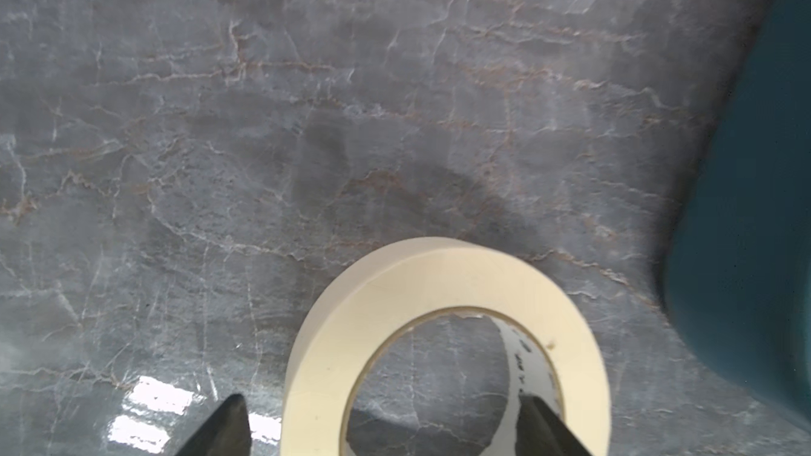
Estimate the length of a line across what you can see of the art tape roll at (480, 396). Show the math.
True size ≈ 11.5 cm
Endpoints: (285, 396), (609, 396)
Size in the image = 609 - 285 = 324 px
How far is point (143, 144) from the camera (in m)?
0.153
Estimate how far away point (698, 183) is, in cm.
18.7
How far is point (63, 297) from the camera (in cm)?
14.7
